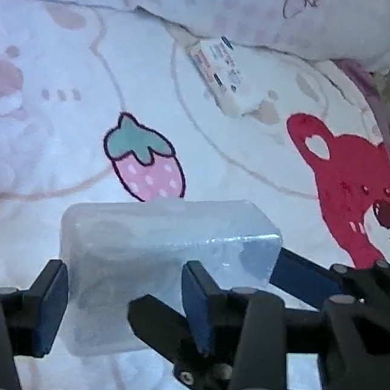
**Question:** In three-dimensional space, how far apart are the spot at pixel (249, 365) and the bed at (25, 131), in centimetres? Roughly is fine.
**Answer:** Somewhere around 27 cm.

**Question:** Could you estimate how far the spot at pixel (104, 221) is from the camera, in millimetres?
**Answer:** Maybe 150 mm.

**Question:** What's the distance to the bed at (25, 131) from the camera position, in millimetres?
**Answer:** Somewhere near 300 mm.

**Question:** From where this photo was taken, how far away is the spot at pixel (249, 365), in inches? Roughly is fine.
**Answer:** 3 in.

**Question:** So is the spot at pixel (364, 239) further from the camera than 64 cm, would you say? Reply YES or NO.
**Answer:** NO

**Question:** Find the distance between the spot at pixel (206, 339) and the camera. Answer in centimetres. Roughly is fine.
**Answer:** Somewhere near 10 cm.

